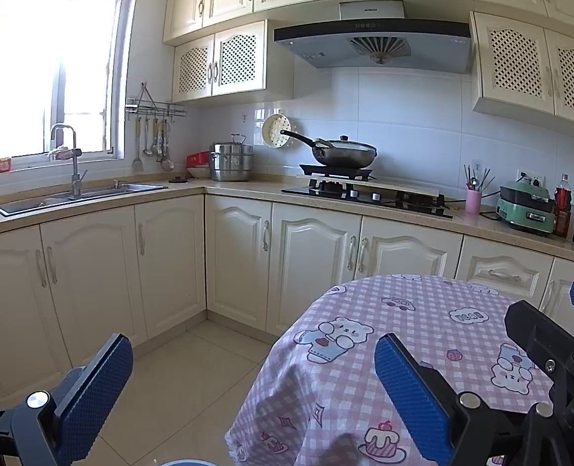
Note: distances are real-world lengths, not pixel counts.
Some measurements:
Measured point to point, point (462,129) and point (176,84) are 1.80 meters apart.
The distance between the lens and point (207,251) is 1.60 meters.
The image puts point (105,144) at a depth of 1.63 meters.
Weighing point (438,382) against point (462,129) for camera distance, the nearer is point (438,382).
Of point (204,222) and point (176,84), the lower depth value goes to point (204,222).
Looking through the camera, point (378,90) is about 1.56 meters away.
